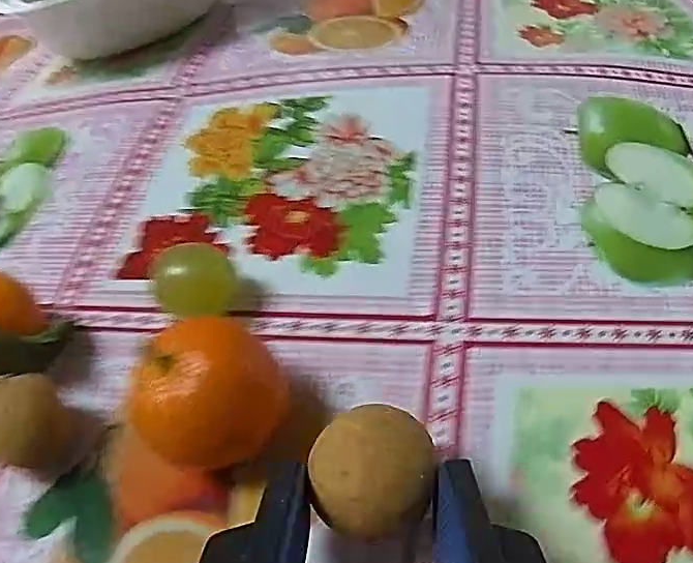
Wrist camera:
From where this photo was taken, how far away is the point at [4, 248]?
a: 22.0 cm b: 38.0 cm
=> a
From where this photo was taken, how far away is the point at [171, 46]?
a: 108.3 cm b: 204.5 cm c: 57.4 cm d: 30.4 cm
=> d
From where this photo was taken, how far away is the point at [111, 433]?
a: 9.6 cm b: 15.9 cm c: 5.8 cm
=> b
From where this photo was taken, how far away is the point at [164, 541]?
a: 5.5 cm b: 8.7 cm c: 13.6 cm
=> c
